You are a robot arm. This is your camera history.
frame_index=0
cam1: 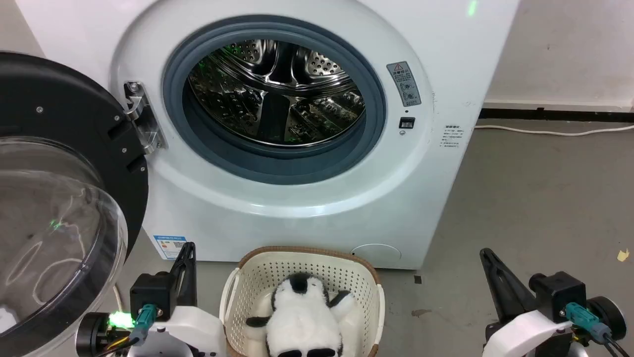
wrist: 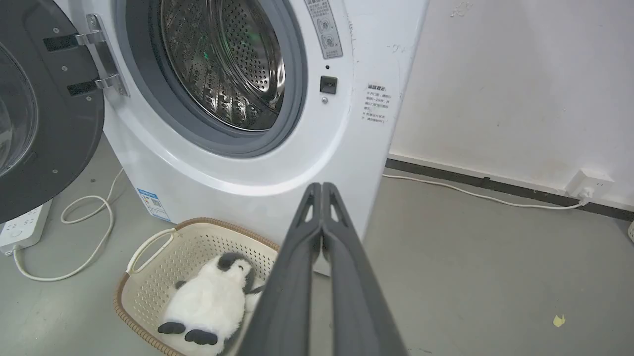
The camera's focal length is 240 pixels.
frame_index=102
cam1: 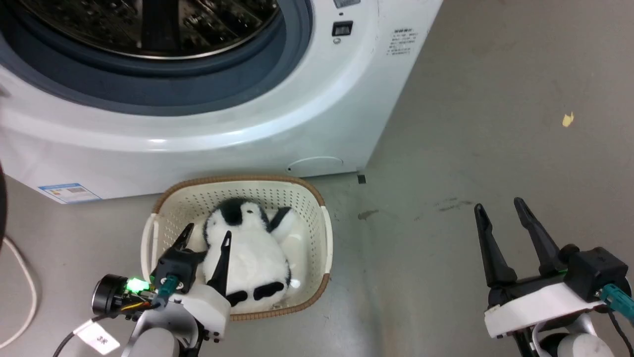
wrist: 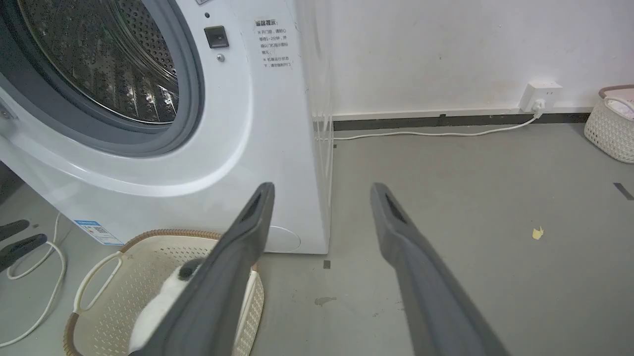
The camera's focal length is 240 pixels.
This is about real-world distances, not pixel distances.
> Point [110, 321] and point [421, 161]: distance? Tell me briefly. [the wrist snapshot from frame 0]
Estimated: 104.2 cm.
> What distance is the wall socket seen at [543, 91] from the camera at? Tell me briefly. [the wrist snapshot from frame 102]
Roughly 80.2 cm.
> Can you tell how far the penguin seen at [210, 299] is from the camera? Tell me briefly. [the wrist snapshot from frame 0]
Somewhere near 46.2 cm.
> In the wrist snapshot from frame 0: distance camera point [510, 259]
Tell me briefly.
That's 70.5 cm.
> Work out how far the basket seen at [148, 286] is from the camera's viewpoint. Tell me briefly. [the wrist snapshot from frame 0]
About 50.5 cm.
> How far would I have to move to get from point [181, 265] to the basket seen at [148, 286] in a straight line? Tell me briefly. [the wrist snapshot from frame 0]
About 8.3 cm.
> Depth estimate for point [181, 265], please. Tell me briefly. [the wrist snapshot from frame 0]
57.7 cm.
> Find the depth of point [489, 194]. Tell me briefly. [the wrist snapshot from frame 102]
The camera is 68.7 cm from point [489, 194].
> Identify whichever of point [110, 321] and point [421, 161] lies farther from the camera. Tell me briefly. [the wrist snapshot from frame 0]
Point [421, 161] sits farther back.
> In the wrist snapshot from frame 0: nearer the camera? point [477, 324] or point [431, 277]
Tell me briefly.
point [477, 324]
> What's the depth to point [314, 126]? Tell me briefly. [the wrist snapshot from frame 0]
38.9 cm, roughly.
